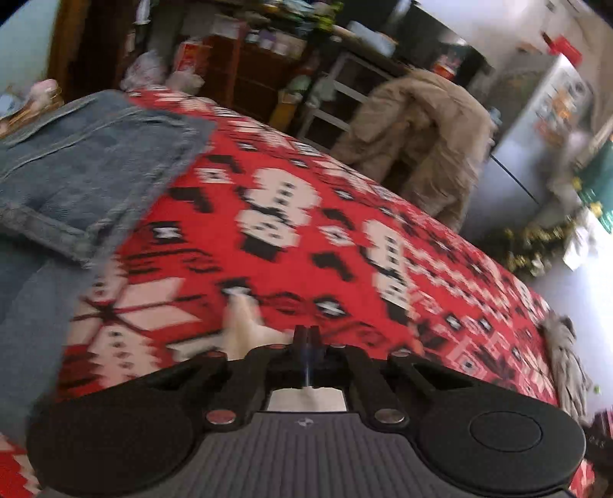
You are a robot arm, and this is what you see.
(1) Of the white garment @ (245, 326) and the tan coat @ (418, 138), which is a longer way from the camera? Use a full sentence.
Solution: When the white garment @ (245, 326) and the tan coat @ (418, 138) are compared by camera distance, the farther is the tan coat.
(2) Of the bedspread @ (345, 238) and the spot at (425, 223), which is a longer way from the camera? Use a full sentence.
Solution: When the bedspread @ (345, 238) and the spot at (425, 223) are compared by camera distance, the farther is the spot at (425, 223).
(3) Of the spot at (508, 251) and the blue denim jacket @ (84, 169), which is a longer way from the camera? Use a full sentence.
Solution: When the spot at (508, 251) and the blue denim jacket @ (84, 169) are compared by camera distance, the farther is the spot at (508, 251).
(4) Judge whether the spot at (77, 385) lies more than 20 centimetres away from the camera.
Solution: No
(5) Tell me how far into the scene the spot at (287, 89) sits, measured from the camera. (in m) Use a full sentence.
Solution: The z-distance from the camera to the spot at (287, 89) is 1.300 metres.
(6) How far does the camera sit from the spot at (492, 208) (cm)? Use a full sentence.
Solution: Measured from the camera, the spot at (492, 208) is 133.5 centimetres away.
